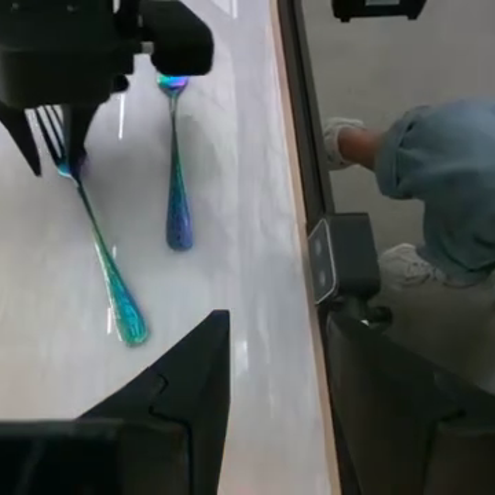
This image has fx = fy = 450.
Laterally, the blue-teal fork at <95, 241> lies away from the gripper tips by 10 centimetres to the left.
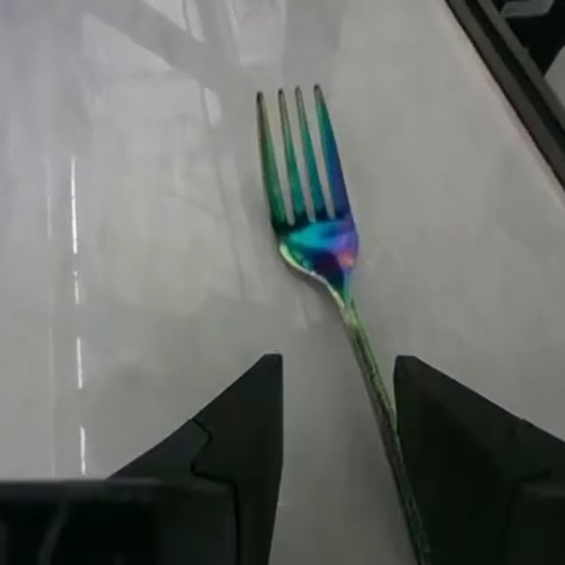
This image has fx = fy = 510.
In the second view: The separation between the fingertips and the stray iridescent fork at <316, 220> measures 4 centimetres.
